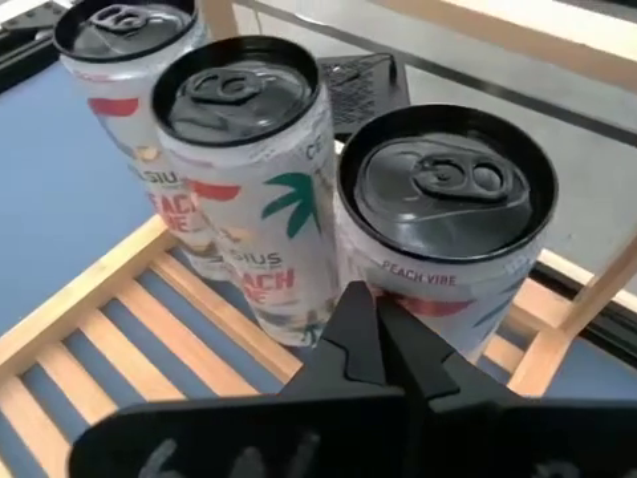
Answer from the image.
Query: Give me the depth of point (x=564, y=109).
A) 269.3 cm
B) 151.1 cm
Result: B) 151.1 cm
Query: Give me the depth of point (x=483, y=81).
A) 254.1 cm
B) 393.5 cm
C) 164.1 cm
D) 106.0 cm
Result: C) 164.1 cm
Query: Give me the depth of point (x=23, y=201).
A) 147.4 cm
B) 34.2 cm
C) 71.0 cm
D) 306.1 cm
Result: B) 34.2 cm
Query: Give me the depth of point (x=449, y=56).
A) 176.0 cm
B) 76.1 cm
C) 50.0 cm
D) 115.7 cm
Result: A) 176.0 cm
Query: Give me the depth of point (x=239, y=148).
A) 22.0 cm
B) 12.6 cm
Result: B) 12.6 cm
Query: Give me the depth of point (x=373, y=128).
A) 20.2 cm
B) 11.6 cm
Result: B) 11.6 cm
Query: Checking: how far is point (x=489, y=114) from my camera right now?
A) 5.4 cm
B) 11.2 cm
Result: B) 11.2 cm
